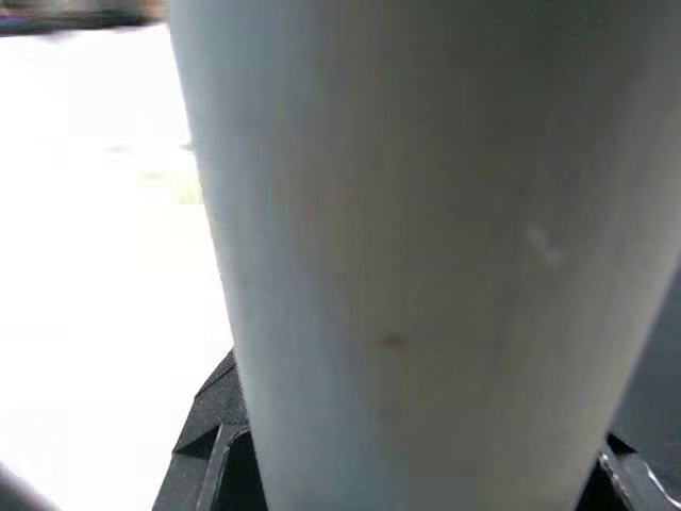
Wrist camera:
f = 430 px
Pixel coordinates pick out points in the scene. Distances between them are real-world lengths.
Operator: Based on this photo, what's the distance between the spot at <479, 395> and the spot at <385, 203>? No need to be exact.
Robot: About 26 millimeters
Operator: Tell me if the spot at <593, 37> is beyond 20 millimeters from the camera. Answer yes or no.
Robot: Yes
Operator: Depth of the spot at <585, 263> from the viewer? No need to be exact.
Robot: About 44 millimeters
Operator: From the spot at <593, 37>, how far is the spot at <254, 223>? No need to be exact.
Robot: About 34 millimeters
